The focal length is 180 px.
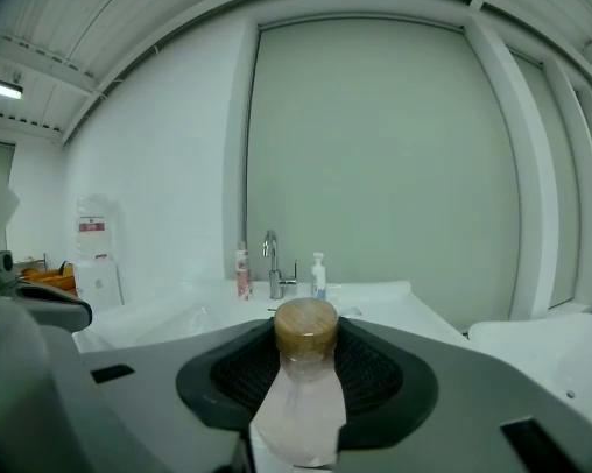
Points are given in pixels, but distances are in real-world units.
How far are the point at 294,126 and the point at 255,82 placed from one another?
445 millimetres

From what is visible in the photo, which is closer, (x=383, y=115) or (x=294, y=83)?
(x=383, y=115)

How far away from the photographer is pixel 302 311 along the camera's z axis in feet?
0.328

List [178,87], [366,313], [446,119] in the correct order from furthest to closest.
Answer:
1. [178,87]
2. [446,119]
3. [366,313]

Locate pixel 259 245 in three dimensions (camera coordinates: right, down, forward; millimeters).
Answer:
(-185, 45, 880)

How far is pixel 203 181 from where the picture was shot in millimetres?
755

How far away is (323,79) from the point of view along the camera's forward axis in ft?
2.495

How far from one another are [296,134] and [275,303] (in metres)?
0.786

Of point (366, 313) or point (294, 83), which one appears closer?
point (366, 313)

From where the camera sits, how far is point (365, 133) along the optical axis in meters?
0.736

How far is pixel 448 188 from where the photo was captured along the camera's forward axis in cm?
66.0

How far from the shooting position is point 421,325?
387mm

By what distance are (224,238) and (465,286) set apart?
3.958ft

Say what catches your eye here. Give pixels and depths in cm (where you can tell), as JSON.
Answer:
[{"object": "tan round cap", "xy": [307, 326], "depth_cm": 9.1}, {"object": "pale bottle", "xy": [301, 403]}]

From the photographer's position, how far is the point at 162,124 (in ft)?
2.693

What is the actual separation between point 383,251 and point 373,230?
4.29 inches

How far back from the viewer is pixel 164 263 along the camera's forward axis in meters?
0.847

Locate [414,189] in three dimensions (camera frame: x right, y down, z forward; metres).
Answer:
(0.548, -0.218, 0.701)
